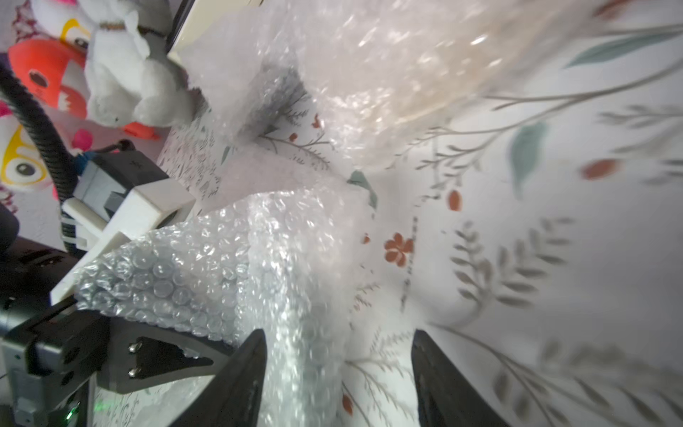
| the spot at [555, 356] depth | 0.083 m |
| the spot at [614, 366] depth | 0.074 m |
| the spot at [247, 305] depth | 0.137 m |
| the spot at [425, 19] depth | 0.099 m |
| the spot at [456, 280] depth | 0.108 m |
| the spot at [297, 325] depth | 0.120 m |
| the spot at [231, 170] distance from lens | 0.289 m |
